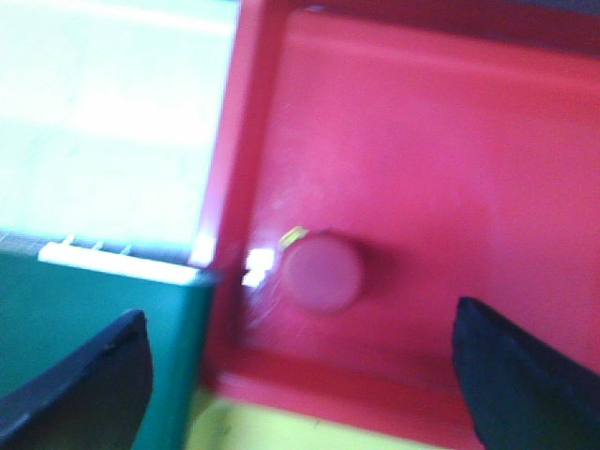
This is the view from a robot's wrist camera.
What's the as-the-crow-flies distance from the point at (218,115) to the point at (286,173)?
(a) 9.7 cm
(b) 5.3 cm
(b) 5.3 cm

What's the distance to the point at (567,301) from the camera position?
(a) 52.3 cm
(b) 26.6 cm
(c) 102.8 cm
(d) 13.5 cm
(b) 26.6 cm

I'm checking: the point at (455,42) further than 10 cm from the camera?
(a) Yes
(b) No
(a) Yes

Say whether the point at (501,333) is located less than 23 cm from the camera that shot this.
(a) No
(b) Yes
(b) Yes

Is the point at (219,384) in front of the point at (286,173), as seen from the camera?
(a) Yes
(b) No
(a) Yes

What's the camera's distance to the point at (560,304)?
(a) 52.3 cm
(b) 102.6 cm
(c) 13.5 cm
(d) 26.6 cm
(d) 26.6 cm

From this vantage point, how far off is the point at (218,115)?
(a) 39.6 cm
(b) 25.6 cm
(b) 25.6 cm

